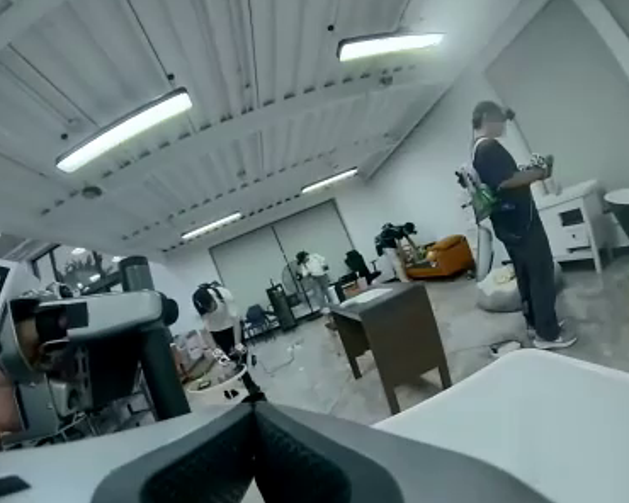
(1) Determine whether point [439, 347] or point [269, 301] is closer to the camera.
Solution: point [439, 347]
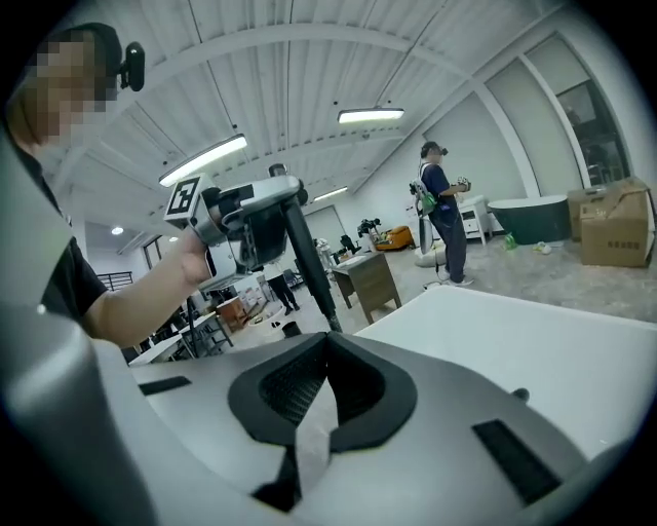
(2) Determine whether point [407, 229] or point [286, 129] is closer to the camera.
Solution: point [286, 129]
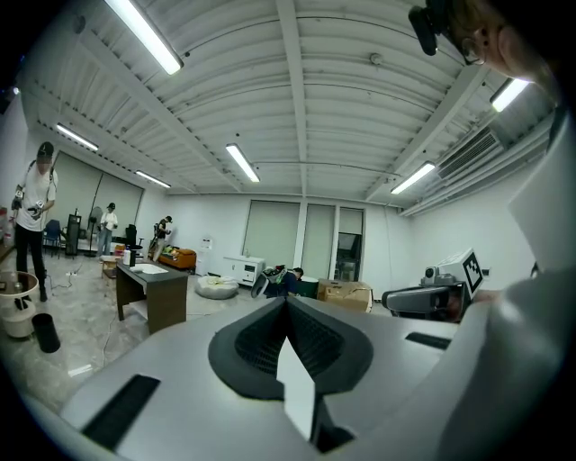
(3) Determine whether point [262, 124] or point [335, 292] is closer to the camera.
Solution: point [262, 124]
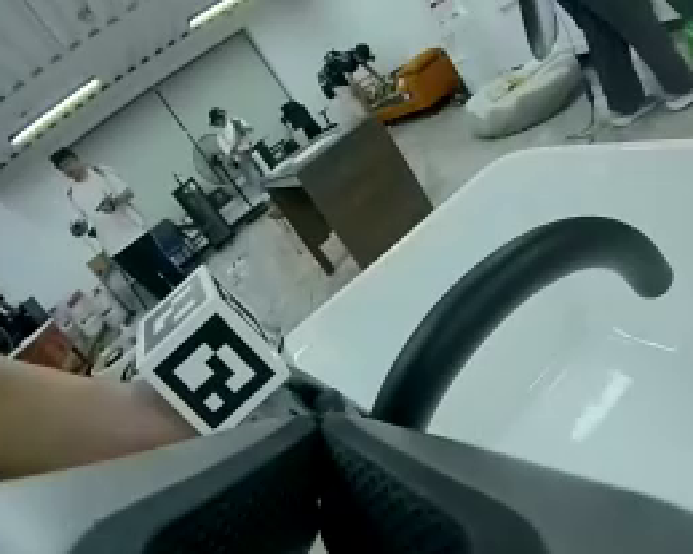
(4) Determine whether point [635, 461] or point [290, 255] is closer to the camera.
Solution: point [635, 461]
